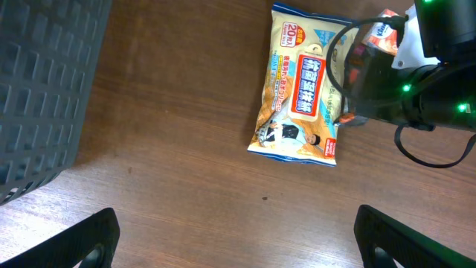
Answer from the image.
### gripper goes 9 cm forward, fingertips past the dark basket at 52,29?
No

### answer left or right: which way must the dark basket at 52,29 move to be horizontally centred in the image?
right

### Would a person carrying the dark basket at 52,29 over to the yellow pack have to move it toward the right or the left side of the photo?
right

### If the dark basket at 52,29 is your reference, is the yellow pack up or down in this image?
down

